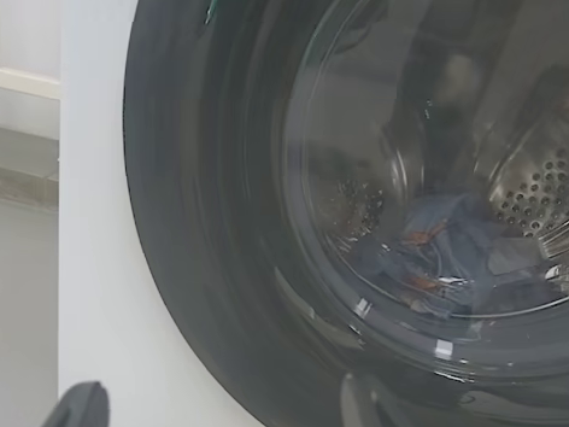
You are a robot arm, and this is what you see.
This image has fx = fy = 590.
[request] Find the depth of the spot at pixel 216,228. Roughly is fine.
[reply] Its depth is about 0.38 m.
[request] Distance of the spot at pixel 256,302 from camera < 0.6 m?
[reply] yes
